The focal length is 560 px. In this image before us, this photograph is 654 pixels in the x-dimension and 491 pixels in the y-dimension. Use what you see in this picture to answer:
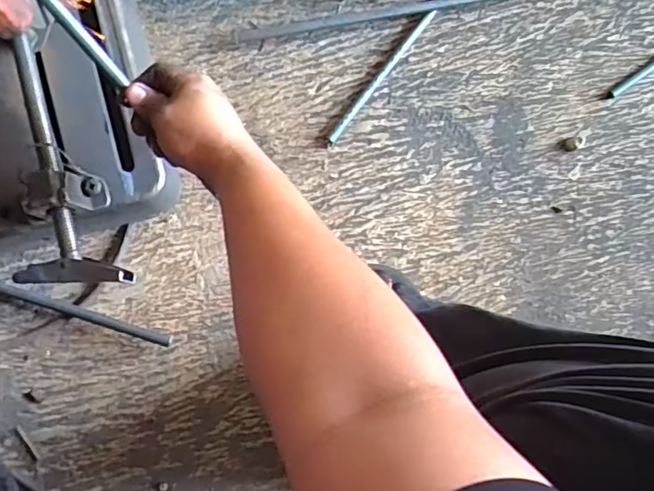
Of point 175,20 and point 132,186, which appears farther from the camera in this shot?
point 175,20

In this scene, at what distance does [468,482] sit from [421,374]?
0.230ft

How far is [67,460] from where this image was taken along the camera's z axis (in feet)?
1.99

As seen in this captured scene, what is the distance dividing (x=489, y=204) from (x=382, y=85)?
195mm

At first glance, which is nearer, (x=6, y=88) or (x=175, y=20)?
(x=6, y=88)

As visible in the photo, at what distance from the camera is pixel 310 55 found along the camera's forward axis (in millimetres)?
662

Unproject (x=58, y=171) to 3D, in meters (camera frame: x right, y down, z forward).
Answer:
(-0.240, -0.067, 0.514)

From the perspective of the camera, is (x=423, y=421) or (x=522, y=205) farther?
(x=522, y=205)

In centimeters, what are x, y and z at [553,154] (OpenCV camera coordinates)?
(28.7, -11.5, 68.3)

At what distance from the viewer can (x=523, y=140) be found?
2.229 feet

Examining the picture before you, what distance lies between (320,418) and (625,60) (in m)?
0.67

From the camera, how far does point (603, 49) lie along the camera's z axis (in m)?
0.70

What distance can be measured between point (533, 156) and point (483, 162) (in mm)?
66

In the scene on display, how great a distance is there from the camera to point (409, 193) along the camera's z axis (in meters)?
0.66

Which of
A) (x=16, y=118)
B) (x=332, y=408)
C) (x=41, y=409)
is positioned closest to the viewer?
(x=332, y=408)

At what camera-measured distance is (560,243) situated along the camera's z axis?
67.7cm

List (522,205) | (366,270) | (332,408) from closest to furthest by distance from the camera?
(332,408)
(366,270)
(522,205)

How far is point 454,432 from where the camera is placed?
0.23 meters

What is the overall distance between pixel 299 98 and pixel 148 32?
0.608 feet

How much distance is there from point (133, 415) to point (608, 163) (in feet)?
2.09

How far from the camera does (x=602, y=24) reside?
70.0 centimetres

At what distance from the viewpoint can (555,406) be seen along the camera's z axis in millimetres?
259

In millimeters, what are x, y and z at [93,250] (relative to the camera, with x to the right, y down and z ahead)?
(-253, 5, 623)
